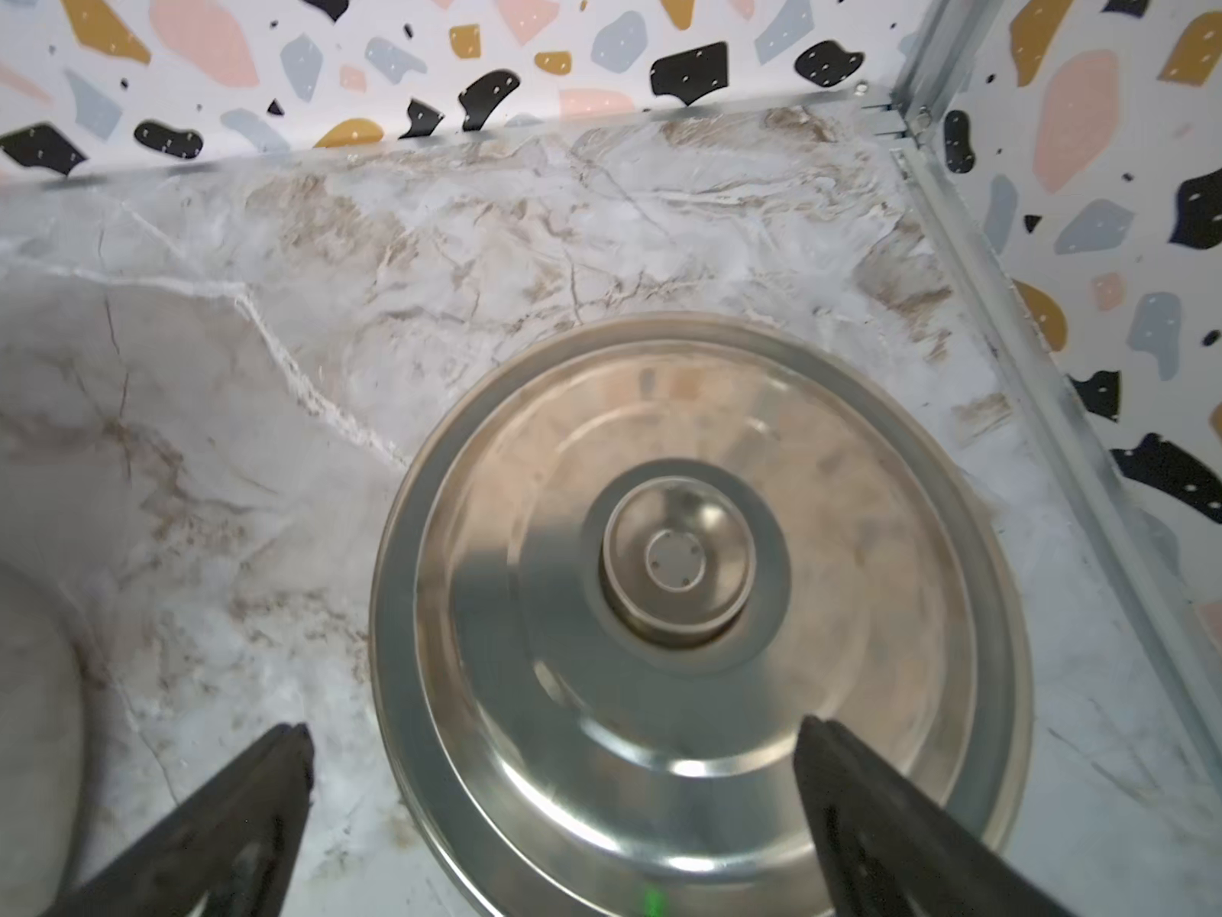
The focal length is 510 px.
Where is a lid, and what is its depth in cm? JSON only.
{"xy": [690, 552], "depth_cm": 21.4}
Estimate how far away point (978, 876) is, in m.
0.061
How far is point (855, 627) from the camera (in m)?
0.206
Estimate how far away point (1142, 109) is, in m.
0.244
